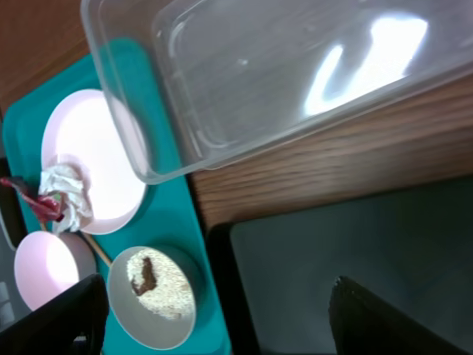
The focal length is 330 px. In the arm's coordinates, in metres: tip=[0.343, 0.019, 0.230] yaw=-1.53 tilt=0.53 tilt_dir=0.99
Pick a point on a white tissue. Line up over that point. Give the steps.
White tissue: at (61, 180)
Where the gripper would land: (326, 182)
Error right in the image ≈ -0.332 m
Error up in the image ≈ -0.018 m
Image right, in the arm's axes = (cos(yaw), sin(yaw)) = (cos(-1.53), sin(-1.53)) = (0.041, -0.999)
Image up, in the arm's axes = (-sin(yaw), cos(yaw)) = (0.999, 0.041)
Move = error right × image right + error up × image up = -0.332 × (0.041, -0.999) + (-0.018) × (0.999, 0.041) = (-0.032, 0.331) m
Goal = tip + move = (0.343, 0.019) + (-0.032, 0.331) = (0.311, 0.350) m
Length of the move = √((-0.032)² + 0.331²) = 0.333 m
Lined up already (within 0.02 m)? 0.333 ≥ 0.02, so no
